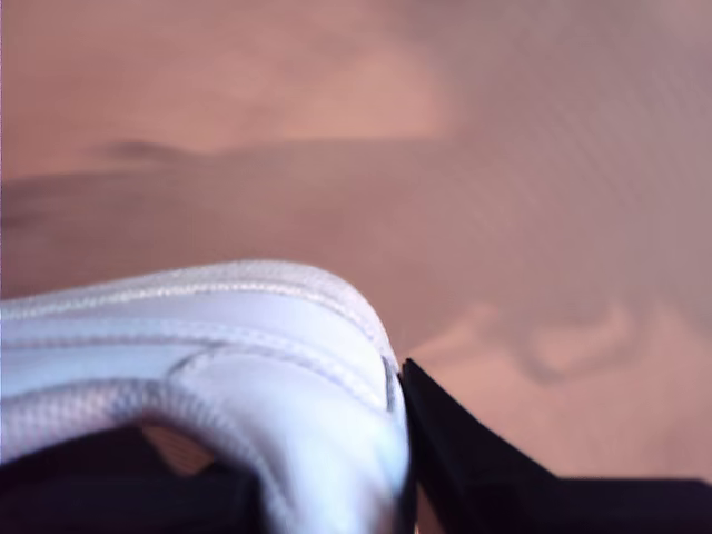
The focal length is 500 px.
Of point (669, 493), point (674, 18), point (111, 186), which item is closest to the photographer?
point (669, 493)

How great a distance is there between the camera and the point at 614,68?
0.645ft

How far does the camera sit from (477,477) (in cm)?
7.7

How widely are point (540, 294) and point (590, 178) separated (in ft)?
0.163

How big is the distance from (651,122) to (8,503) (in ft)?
0.727

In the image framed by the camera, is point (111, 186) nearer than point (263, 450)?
No

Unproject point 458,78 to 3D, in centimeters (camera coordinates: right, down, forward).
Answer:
(3.9, -7.6, 20.4)

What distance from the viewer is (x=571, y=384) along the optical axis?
0.205 metres

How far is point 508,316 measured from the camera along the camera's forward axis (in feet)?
0.679

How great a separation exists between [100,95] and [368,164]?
12.2 centimetres

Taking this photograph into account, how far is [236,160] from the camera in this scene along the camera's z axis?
0.217 metres

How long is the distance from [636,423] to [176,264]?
0.663 feet

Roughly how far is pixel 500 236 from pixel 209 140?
0.129 meters

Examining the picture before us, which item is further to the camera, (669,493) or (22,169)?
(22,169)

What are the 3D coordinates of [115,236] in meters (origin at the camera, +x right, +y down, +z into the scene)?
(-0.110, -0.014, 0.226)

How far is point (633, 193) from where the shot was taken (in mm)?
199

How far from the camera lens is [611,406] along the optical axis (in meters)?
0.203

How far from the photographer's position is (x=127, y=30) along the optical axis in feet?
0.716

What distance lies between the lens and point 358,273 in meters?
0.214

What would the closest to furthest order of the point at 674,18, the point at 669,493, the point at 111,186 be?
the point at 669,493 → the point at 674,18 → the point at 111,186

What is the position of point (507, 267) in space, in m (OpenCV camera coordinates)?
(0.059, 0.000, 0.206)

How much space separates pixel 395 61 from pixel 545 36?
2.32 inches
